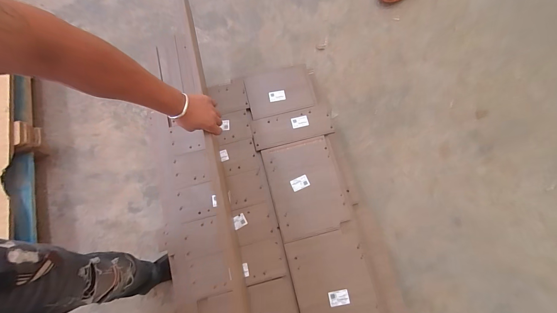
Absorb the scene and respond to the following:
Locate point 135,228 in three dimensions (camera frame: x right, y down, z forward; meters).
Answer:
(-0.621, 0.315, 1.126)

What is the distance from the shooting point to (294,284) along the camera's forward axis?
0.797 meters

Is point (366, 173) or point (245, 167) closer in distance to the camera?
point (245, 167)

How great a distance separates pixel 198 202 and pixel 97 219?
1.872 feet

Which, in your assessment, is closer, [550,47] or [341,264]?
[341,264]

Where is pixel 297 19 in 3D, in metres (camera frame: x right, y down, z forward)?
(0.109, -0.786, 1.491)

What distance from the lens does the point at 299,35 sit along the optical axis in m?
1.386

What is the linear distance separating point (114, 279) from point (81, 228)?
1.993 ft

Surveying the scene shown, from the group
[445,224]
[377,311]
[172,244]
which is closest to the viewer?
[377,311]

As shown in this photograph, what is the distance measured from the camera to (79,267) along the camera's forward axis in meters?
0.574

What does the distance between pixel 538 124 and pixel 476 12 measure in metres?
0.656

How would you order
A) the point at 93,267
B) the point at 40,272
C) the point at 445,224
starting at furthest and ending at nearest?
the point at 445,224, the point at 93,267, the point at 40,272

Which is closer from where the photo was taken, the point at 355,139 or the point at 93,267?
the point at 93,267

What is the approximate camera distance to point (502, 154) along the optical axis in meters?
1.185

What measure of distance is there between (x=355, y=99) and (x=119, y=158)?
3.744 feet

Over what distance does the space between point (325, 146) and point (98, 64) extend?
0.708m

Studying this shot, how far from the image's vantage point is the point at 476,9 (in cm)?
137.2

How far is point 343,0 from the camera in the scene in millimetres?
1397

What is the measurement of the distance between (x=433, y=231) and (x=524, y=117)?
72.7 centimetres

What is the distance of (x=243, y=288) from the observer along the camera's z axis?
0.803m

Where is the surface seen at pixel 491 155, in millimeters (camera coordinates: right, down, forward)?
(973, -3, 1186)

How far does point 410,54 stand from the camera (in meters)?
1.342

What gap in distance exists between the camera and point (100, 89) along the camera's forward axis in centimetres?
40.8
